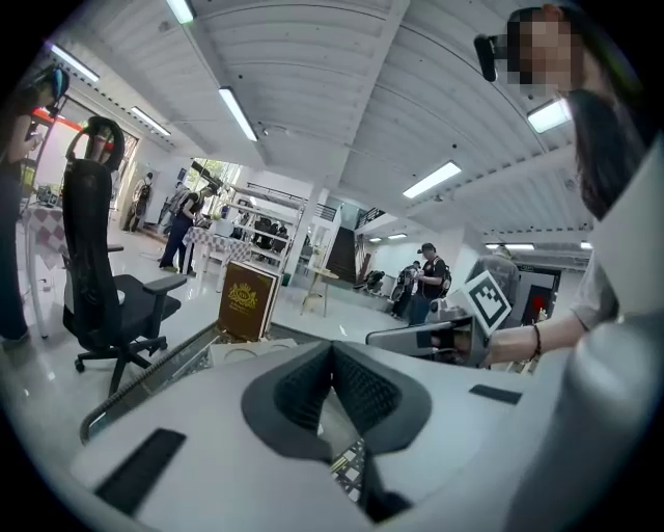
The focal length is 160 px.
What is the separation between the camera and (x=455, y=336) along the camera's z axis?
14.9 cm

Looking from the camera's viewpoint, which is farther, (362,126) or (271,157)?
(271,157)

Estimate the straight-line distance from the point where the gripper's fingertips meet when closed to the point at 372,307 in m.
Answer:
4.43

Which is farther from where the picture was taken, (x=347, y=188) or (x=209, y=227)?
(x=347, y=188)

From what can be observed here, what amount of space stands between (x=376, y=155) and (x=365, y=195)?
1.49 meters

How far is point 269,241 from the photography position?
155.96 inches

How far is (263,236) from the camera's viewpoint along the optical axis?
3797 millimetres

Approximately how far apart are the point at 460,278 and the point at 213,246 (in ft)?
16.87

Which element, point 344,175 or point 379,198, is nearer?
point 344,175

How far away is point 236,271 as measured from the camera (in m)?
0.42

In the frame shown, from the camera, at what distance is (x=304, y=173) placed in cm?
356.8

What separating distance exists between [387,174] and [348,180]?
1.08 m

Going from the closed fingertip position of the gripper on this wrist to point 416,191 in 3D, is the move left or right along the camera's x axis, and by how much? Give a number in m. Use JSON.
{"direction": "right", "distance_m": 1.454}

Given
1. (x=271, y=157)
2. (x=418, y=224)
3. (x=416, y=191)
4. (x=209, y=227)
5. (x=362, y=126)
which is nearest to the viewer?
(x=362, y=126)

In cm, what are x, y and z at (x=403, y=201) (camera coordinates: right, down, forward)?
(180.4, -161.1, 354.5)

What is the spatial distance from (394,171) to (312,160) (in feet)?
5.67

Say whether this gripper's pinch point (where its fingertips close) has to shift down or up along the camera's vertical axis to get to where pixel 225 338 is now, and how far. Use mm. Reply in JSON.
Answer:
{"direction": "down", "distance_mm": 173}

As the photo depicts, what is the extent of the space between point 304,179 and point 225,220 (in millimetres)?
2372

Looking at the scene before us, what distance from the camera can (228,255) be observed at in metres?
1.87

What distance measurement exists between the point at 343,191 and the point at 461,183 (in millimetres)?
2575

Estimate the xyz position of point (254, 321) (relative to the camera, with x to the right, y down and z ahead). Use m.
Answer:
(-0.229, 0.169, 0.430)

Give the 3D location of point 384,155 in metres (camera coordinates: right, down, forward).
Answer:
(0.899, -1.850, 2.235)

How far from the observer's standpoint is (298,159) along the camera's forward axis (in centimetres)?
308.9

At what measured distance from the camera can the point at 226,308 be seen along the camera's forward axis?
42.8cm

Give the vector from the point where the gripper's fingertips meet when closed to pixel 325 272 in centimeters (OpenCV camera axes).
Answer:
(-9.4, 6.0, 232.9)

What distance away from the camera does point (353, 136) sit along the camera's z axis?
1858 mm

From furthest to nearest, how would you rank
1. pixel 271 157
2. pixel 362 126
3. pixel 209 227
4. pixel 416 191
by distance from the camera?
pixel 271 157, pixel 416 191, pixel 209 227, pixel 362 126
